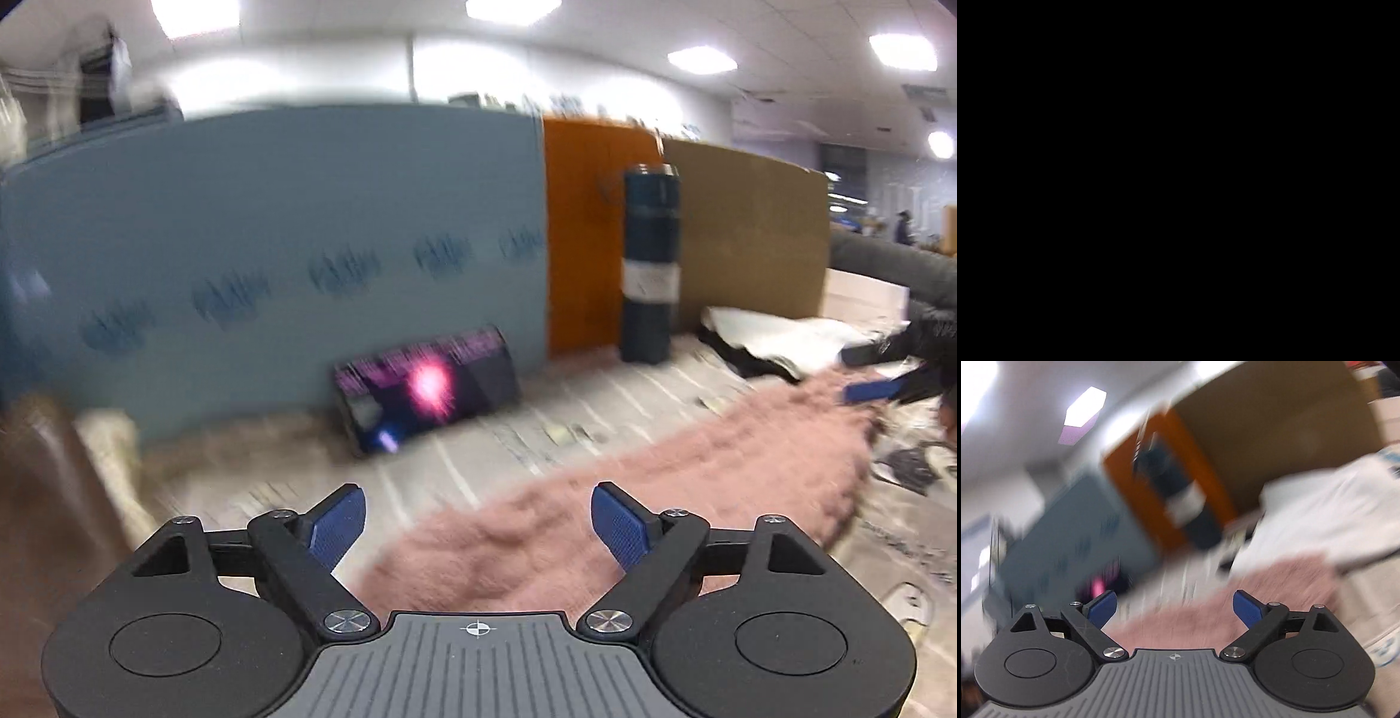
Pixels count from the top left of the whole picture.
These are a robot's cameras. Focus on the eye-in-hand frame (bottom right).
Input: Tell me how far into the scene the point at (1048,514) sits, measured from the camera.
Output: 0.406 meters
Input: Depth-wise, how much farther is the point at (1315,496) than the white garment @ (1326,520)?
Output: 0.048 meters
Input: the point at (1175,483) or the point at (1327,549) nearer to camera
Output: the point at (1327,549)
Input: Find the real distance, not the image one, between the white garment @ (1326,520) and the point at (1115,494).
Output: 0.388 meters
